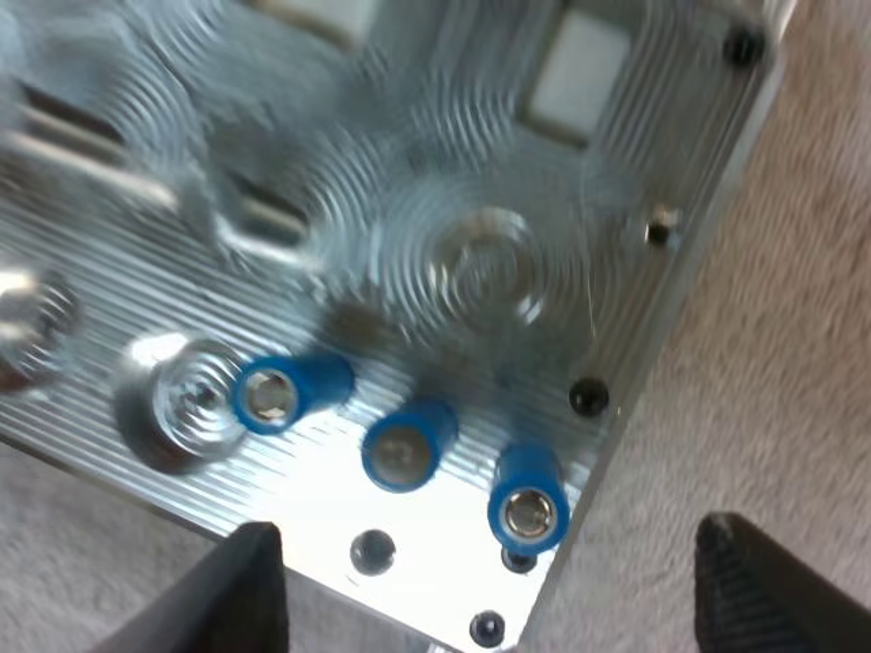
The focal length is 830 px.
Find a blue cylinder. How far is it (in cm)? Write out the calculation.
Pixel: (406, 442)
Edges: (377, 422), (439, 462)
Apparent size = √((439 − 377)² + (462 − 422)²) = 74 px
Actual size ≈ 1.6 cm
Depth = focal length × actual size ÷ apparent size = 830 × 1.6 ÷ 74 = 17.9 cm
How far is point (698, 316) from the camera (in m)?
0.278
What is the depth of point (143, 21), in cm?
22.8
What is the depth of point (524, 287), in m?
0.226
